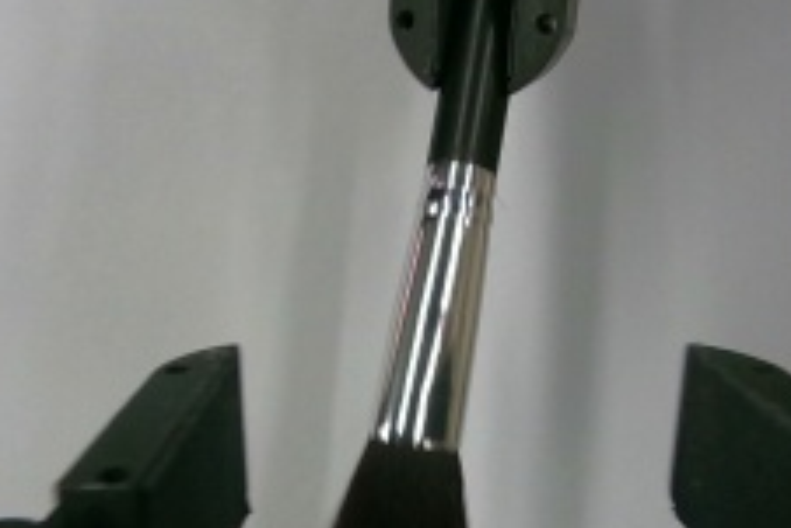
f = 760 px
how wide the brush handle near (x=432, y=354) is?
Answer: approx. 14 mm
Before I go further, how long is the brush handle near (x=432, y=354)?
Answer: approx. 48 mm
Estimate the camera's range to the brush handle near (x=432, y=354).
Answer: approx. 125 mm
